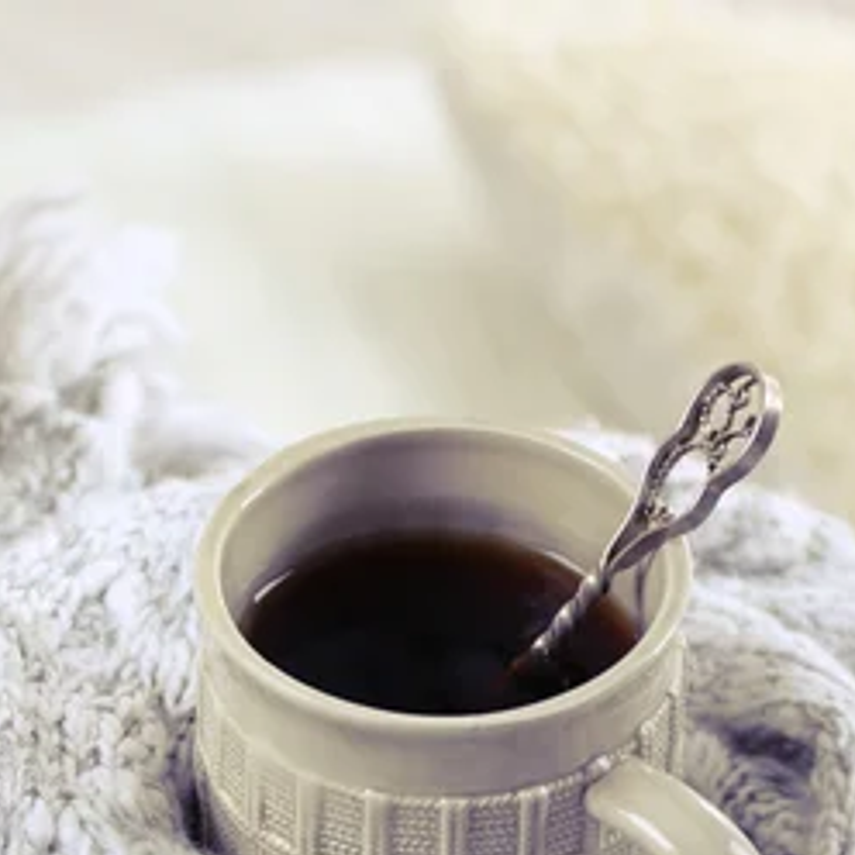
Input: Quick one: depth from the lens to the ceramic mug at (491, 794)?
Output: 63.8 centimetres
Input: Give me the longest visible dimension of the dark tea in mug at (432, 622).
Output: 7.1 centimetres
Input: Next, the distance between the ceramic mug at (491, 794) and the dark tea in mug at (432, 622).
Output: 5.5 centimetres
